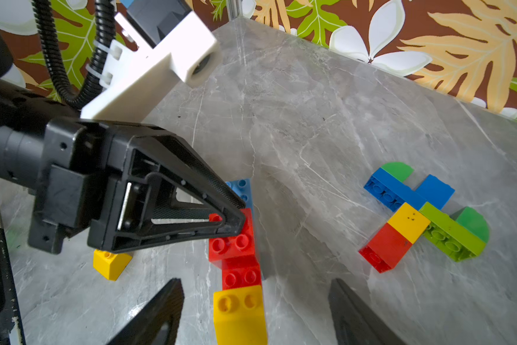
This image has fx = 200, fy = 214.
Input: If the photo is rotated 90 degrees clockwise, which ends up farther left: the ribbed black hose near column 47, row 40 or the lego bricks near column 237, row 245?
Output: The lego bricks
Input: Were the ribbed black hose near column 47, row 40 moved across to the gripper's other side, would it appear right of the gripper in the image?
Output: Yes
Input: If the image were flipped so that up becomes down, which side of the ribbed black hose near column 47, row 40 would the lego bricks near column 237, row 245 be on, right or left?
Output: Right
